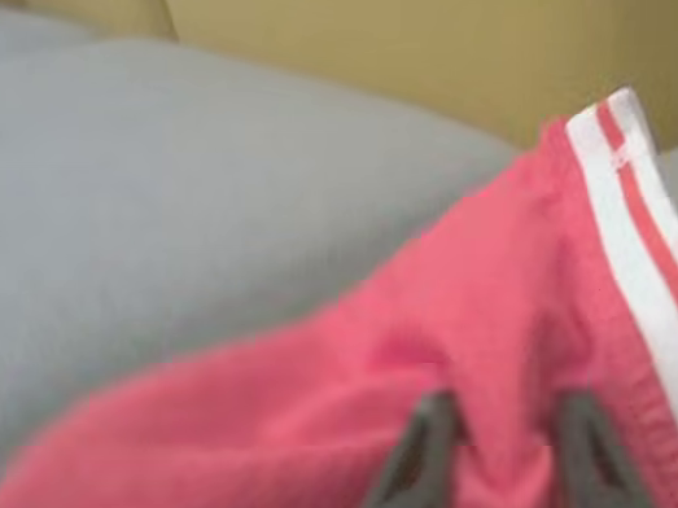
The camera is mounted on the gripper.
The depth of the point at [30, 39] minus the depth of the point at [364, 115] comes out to 33.3 inches.
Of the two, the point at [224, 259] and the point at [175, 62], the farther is the point at [175, 62].
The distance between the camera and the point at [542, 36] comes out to 24.3 inches.
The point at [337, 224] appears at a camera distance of 20.1 inches.
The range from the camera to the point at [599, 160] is 5.0 inches.
